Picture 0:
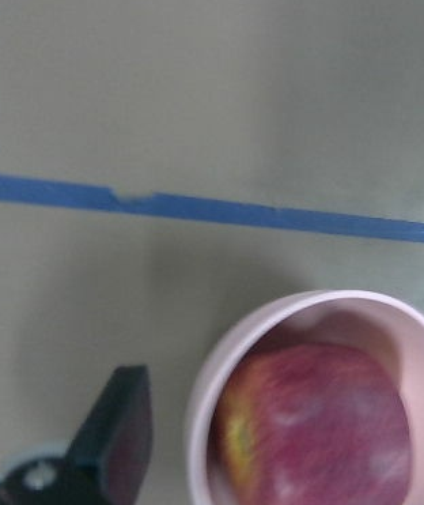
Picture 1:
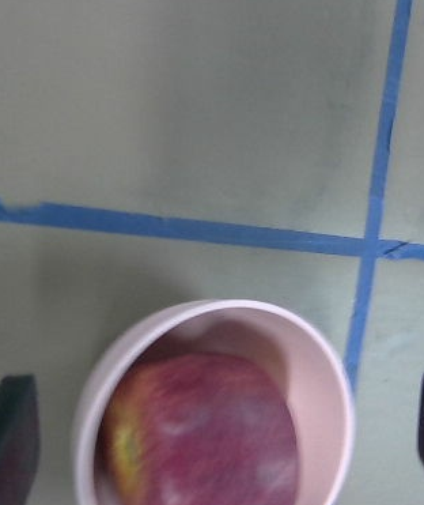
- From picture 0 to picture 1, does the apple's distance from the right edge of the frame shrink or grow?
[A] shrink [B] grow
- [B] grow
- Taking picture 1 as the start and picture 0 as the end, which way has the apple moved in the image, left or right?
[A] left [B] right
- [B] right
